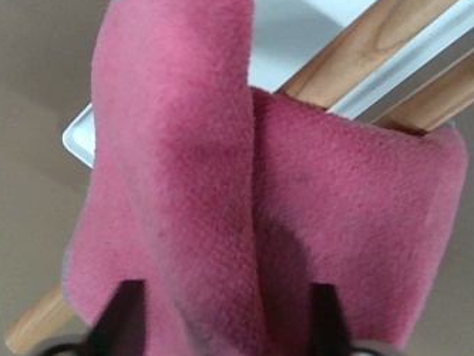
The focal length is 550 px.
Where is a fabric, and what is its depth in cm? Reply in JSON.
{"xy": [235, 195], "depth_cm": 14.0}
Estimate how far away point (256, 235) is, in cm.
15.4
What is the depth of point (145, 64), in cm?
14.0
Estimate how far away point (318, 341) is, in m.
0.127
